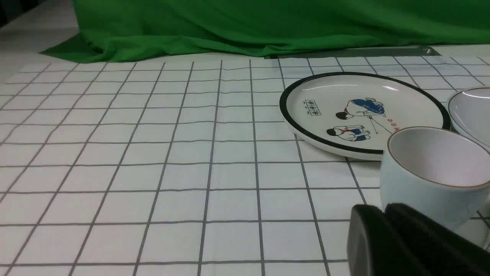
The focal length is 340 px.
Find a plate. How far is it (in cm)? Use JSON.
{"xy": [346, 108], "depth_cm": 43.6}
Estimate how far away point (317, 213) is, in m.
0.302
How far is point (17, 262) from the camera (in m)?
0.264
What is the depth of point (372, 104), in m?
0.442
